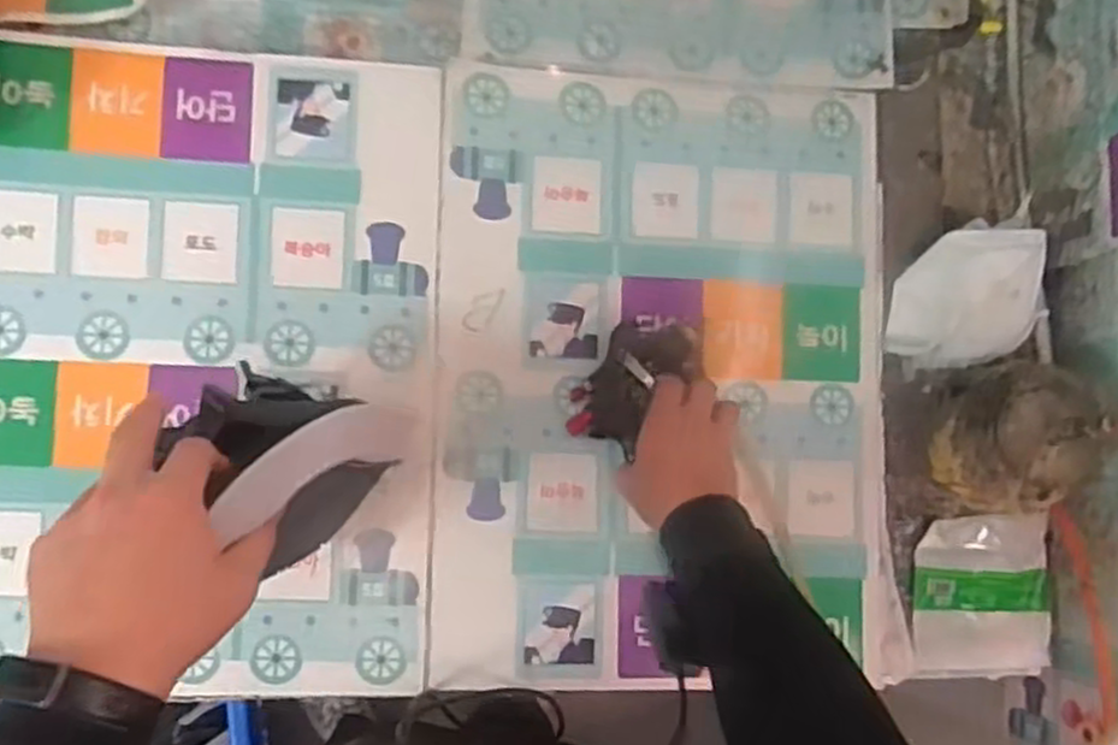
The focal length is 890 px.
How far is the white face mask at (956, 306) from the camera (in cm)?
78.0
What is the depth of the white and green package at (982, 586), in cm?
79.8
